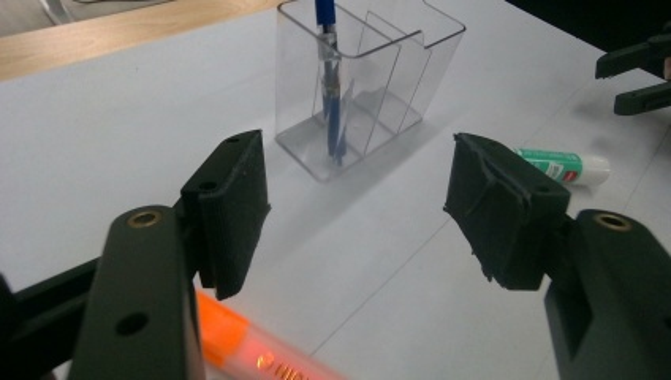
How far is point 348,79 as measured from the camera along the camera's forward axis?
0.178 metres

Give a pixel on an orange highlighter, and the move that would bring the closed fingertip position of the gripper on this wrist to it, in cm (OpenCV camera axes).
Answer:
[253, 349], offset (-4.3, 8.0, 5.4)

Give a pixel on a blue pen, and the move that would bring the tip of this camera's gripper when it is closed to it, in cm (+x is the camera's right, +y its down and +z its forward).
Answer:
(331, 87), offset (-0.7, -5.1, 8.0)

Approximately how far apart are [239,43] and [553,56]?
14.96 inches

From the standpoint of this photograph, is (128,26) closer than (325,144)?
No

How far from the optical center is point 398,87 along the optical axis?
22.3 cm

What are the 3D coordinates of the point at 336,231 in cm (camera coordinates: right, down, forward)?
(0.0, 2.7, 22.4)

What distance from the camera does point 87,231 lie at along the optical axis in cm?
19.7

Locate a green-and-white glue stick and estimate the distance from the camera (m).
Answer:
(567, 167), 0.264 m

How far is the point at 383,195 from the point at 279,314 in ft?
0.361

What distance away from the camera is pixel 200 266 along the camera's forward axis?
0.083 m

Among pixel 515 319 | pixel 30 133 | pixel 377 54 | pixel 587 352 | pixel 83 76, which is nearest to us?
pixel 587 352

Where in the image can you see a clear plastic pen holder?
[367, 87]

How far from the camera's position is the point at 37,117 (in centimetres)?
24.1

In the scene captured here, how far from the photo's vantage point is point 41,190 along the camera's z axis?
20.8 cm

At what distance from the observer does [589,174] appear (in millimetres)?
269

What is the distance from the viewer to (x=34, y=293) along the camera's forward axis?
6.5cm

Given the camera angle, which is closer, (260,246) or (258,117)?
(260,246)

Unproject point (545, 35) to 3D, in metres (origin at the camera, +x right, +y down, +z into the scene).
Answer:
(0.284, -0.210, 0.462)

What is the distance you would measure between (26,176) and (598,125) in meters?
0.485

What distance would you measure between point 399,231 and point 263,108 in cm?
15.0
